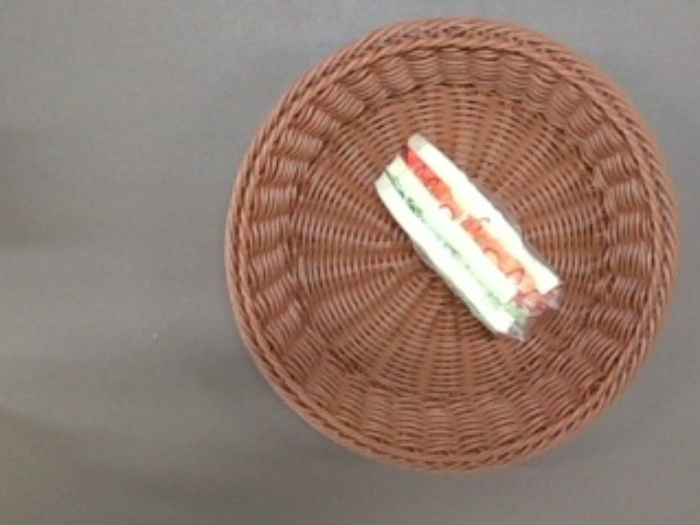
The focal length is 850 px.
Operator: which is narrower irl: the sandwich or the round reddish-brown wicker basket at 334,326?
A: the round reddish-brown wicker basket
B: the sandwich
Robot: B
Operator: With the round reddish-brown wicker basket at 334,326 as the reference, is the sandwich to its left or right in the image?
A: left
B: right
Robot: B
Operator: To place the sandwich at the round reddish-brown wicker basket at 334,326, would a person move it down or up in the picture?
A: up
B: down
Robot: B
